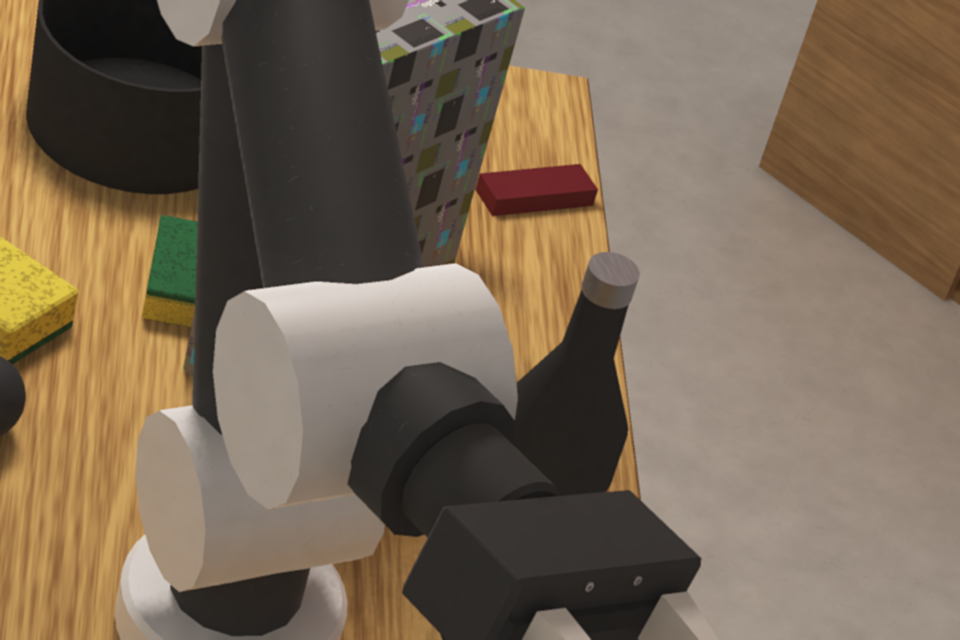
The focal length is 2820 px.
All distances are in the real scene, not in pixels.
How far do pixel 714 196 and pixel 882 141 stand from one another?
21.8cm

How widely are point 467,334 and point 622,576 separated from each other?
0.152 m

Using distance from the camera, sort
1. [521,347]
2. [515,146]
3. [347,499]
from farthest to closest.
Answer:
[515,146], [521,347], [347,499]

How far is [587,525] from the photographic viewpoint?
1.307 m

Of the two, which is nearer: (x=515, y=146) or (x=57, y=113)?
(x=57, y=113)

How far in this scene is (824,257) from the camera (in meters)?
3.379

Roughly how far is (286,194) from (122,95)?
0.607 m

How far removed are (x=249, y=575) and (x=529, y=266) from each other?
0.514 meters

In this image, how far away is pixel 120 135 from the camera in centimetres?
201.3

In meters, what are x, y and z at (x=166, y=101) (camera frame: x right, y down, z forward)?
(-0.221, -0.154, 1.994)

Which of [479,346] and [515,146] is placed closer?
[479,346]

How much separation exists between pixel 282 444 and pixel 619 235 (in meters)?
2.001

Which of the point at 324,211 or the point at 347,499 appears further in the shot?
the point at 347,499

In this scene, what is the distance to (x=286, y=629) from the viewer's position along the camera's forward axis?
1701 mm

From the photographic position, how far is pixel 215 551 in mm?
1604

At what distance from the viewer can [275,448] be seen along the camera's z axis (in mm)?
1352

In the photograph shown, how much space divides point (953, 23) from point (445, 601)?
2074 millimetres

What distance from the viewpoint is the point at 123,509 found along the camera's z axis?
5.898ft

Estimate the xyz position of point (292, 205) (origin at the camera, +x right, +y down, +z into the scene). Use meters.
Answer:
(-0.093, -0.057, 1.406)

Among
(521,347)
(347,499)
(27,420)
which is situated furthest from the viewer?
(521,347)

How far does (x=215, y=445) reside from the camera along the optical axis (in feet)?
5.269

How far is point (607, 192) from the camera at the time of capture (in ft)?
11.096

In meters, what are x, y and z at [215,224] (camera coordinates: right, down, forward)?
(-0.147, -0.053, 1.574)
